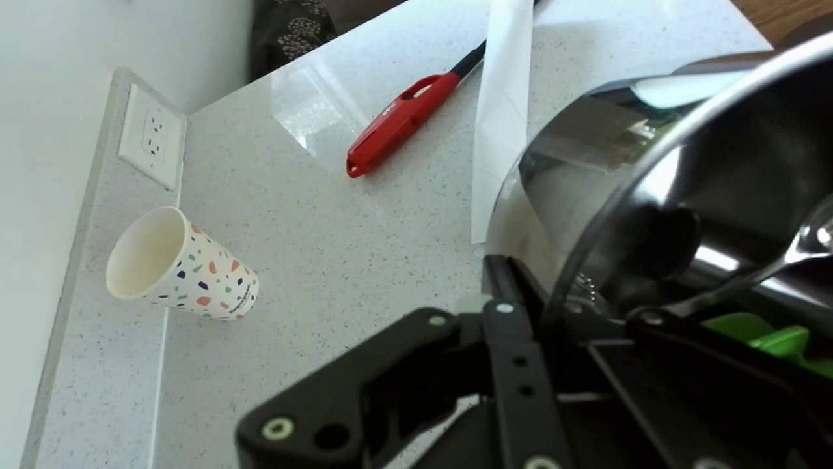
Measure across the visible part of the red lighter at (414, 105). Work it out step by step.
Real span ≈ 4.2 cm
Endpoints: (402, 92), (428, 119)
Span in the image = √((428 − 402)² + (119 − 92)²) = 37 px
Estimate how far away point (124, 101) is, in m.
0.61
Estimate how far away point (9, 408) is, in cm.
38.8
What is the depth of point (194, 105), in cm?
78.4
